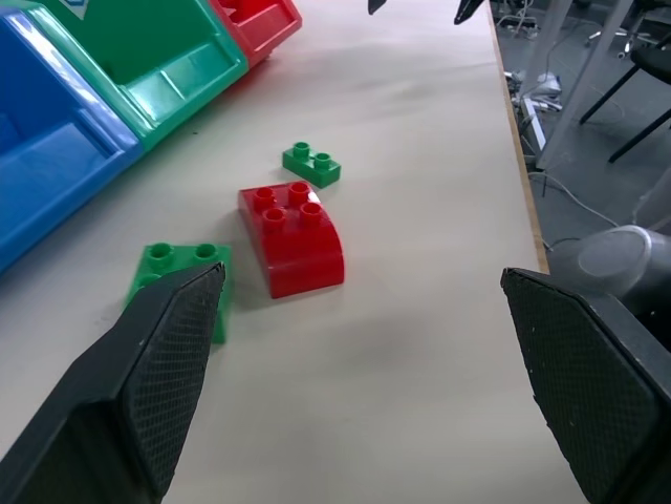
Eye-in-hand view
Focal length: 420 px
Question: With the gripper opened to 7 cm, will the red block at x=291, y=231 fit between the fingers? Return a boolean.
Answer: true

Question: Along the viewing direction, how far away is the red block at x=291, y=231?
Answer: That's 0.165 m.

